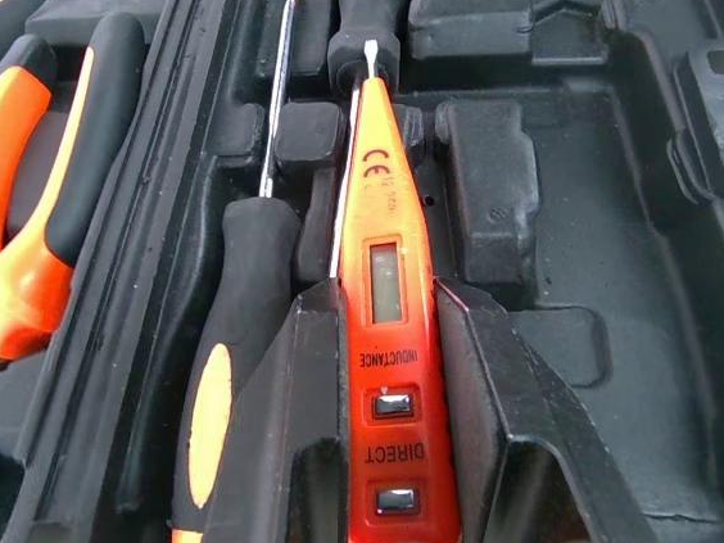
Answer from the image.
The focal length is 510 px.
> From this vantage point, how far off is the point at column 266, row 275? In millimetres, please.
114 millimetres.
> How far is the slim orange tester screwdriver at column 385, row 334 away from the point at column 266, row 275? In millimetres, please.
38 millimetres.
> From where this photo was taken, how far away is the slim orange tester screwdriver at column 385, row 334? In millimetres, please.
87 millimetres.
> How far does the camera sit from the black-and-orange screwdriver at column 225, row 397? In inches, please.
3.9 inches.
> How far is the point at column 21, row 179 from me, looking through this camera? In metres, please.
0.135 metres.
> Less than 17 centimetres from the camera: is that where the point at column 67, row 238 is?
Yes.
